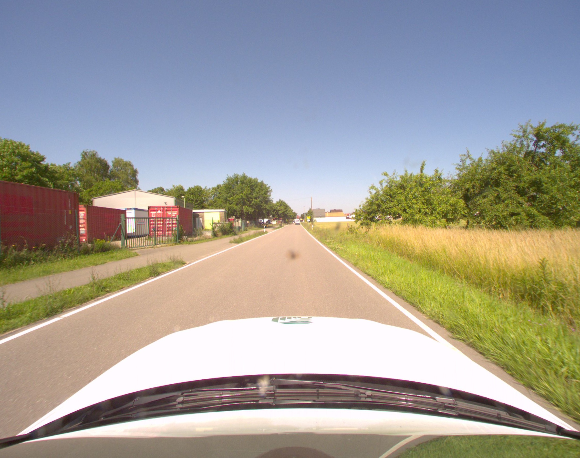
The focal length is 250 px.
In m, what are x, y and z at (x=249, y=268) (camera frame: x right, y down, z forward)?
(-1.41, 1.31, 8.52)

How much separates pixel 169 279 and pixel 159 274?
117cm

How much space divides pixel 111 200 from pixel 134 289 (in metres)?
29.6

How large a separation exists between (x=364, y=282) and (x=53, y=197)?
1288 cm

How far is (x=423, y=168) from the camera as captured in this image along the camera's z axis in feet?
57.3

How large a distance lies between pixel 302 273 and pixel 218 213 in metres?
39.3

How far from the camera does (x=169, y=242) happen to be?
1734 cm

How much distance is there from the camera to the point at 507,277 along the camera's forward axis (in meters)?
5.12

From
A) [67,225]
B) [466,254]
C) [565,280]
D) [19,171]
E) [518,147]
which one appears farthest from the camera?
[19,171]

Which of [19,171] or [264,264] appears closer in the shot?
[264,264]

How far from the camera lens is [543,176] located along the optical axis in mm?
14535

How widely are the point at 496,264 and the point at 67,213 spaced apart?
1561 centimetres

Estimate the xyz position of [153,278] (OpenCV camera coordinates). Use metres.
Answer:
(-3.86, 1.37, 7.03)

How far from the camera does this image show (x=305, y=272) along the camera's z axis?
7523 millimetres

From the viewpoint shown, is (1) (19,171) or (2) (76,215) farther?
(1) (19,171)

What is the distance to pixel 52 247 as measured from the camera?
1033cm

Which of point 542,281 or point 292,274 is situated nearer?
point 542,281

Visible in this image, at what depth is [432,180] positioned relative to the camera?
16802 mm

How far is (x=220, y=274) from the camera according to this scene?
7.39 m

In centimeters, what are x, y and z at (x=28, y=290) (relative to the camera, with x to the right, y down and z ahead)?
(-626, 145, 592)

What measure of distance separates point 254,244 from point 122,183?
57520 millimetres

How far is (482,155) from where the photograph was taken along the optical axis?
62.1 feet

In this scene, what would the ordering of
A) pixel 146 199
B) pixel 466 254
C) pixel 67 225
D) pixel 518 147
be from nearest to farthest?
1. pixel 466 254
2. pixel 67 225
3. pixel 518 147
4. pixel 146 199
